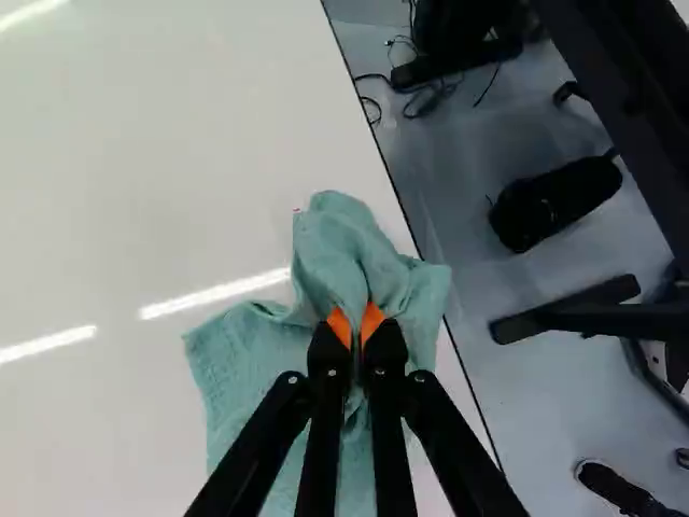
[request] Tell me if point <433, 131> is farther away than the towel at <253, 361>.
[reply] yes
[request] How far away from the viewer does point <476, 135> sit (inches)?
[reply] Looks like 42.6 in.
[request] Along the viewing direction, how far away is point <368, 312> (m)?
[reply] Depth: 0.166 m.
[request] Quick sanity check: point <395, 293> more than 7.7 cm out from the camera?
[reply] yes
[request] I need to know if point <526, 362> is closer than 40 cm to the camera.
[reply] no
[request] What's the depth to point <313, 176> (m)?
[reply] Close to 0.233 m.
